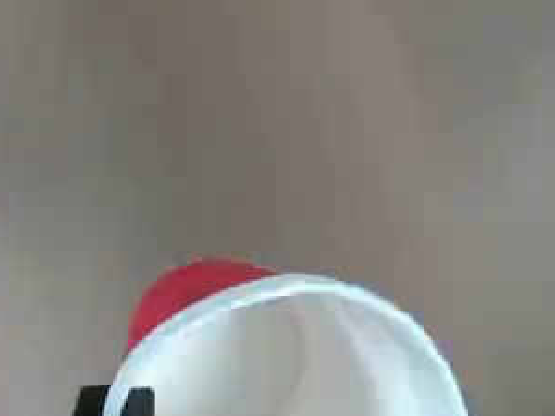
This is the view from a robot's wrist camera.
**depth from camera for point [124, 405]
In cm, please. Tell me briefly.**
The z-distance from the camera to point [124, 405] is 13.7 cm.

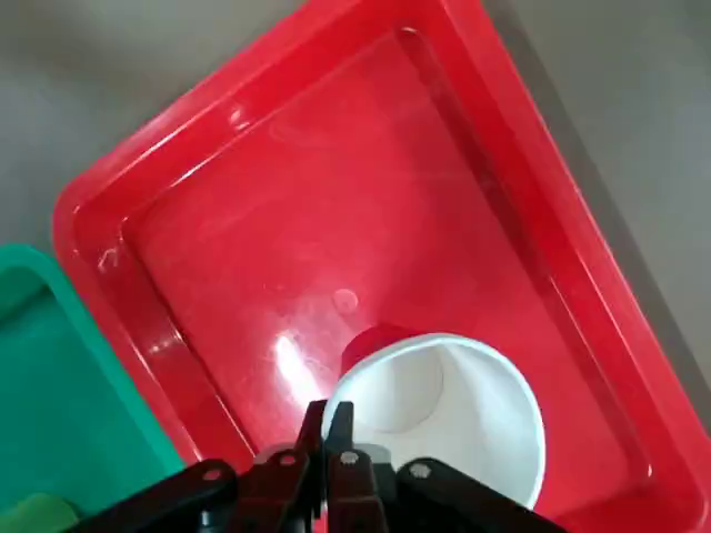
**depth from camera for point [360, 469]
In cm, please. Tell me briefly.**
The z-distance from the camera to point [360, 469] is 10.3 cm.

